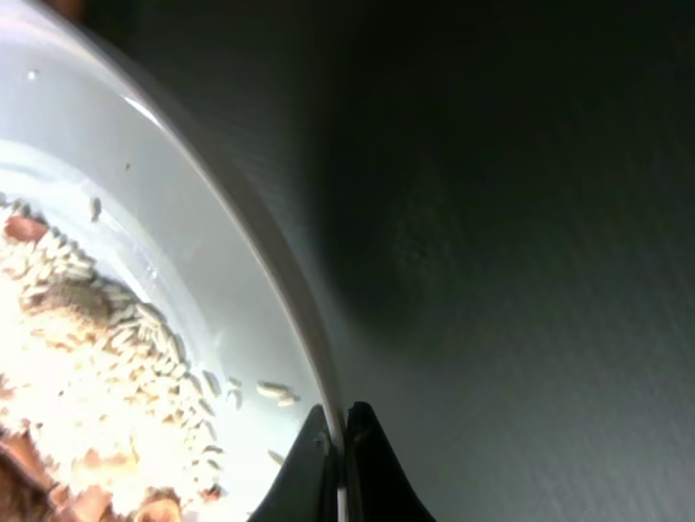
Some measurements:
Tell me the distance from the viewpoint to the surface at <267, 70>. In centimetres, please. 19.5 centimetres.
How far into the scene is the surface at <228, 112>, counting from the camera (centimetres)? 20.8 centimetres.
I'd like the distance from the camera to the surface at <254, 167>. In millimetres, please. 209 millimetres.
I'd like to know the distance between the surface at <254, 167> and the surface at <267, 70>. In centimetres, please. 4.1 centimetres.
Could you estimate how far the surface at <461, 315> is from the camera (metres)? 0.188 metres.
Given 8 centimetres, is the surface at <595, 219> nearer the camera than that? Nope.
